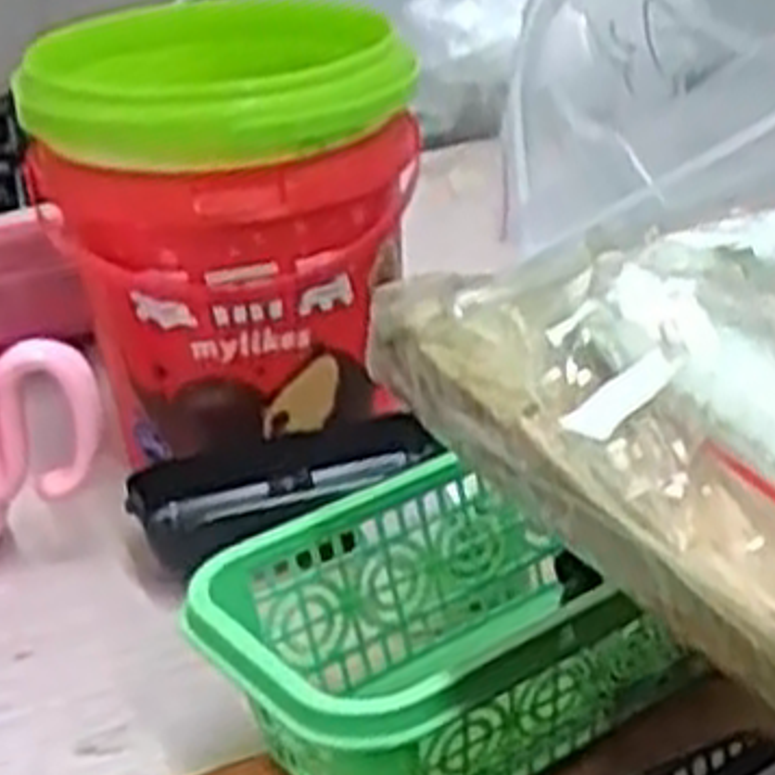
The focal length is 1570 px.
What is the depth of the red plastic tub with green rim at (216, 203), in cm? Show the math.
Opposite edges: (207, 0), (207, 451)
Real size ≈ 16.8 cm
Size in pixels = 451 - 0 = 451 px
Depth = focal length * real size / size in pixels = 1570 * 16.8 / 451 = 58.5 cm
